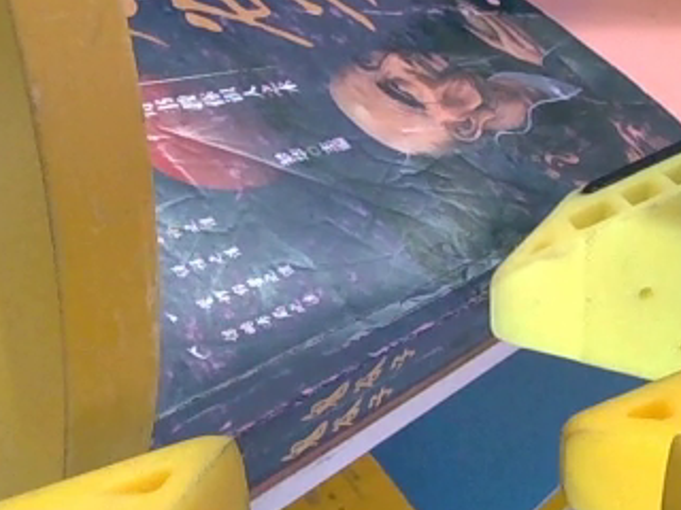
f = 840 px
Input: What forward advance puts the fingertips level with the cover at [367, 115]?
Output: approx. 12.4 cm
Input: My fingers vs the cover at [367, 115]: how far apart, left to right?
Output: 2.1 cm left
